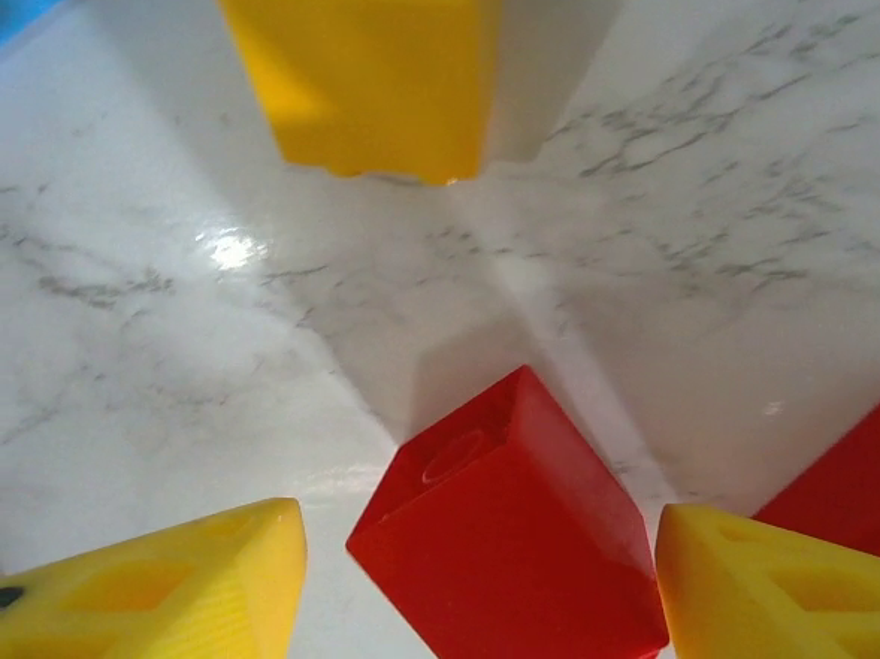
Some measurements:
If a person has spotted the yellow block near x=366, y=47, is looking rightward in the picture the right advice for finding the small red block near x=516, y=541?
yes
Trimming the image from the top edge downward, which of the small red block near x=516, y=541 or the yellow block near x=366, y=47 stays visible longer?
the small red block
